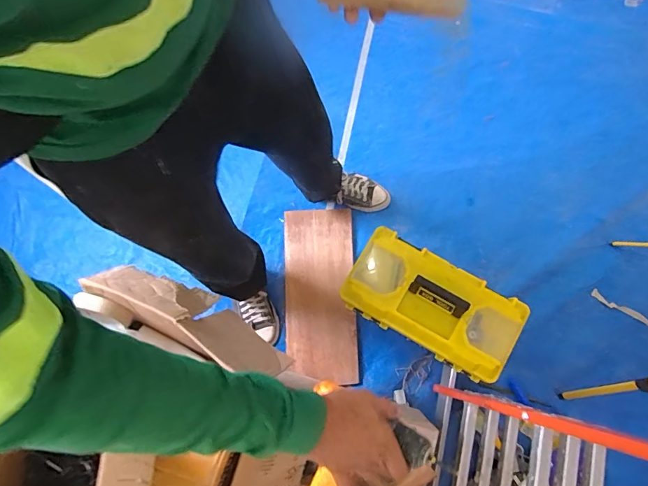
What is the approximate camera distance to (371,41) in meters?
1.43

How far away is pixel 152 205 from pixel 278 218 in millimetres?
714

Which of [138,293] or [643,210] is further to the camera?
[643,210]

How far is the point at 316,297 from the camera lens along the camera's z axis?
119.8cm

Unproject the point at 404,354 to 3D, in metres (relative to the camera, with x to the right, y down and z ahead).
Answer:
(0.236, 0.321, 1.119)

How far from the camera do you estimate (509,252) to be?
1.21 metres

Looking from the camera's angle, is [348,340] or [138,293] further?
[348,340]

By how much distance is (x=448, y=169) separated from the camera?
4.398ft

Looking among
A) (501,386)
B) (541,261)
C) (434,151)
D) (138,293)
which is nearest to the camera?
(138,293)

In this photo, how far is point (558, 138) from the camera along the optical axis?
4.374ft

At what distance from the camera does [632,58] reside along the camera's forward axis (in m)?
1.34

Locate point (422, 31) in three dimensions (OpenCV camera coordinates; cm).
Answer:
(35.7, -74.3, 144.1)

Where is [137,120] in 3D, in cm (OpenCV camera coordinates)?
(-20.9, -13.9, 50.7)

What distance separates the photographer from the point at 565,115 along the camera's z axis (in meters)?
1.37

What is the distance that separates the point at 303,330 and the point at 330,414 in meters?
0.74

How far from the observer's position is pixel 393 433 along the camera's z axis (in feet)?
1.48

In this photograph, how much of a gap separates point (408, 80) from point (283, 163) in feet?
2.23

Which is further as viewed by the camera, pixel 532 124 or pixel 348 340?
pixel 532 124

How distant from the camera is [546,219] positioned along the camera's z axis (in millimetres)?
1239

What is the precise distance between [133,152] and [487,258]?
39.48 inches

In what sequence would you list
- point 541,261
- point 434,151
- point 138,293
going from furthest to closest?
point 434,151
point 541,261
point 138,293

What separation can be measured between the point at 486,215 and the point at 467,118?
1.189ft

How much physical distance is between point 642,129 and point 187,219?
147.7 centimetres
